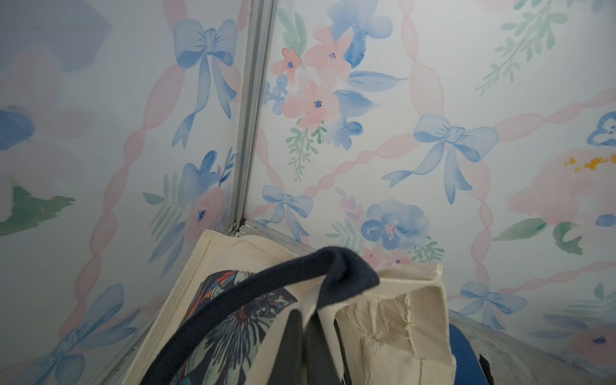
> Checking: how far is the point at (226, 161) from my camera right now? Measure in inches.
19.1 in.
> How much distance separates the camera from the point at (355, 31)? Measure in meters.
0.376 m.
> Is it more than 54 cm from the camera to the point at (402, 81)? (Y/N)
N.
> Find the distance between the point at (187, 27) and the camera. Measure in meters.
0.264 m.
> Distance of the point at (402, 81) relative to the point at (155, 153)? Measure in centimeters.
41.7 cm.
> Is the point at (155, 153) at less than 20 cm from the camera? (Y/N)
N.
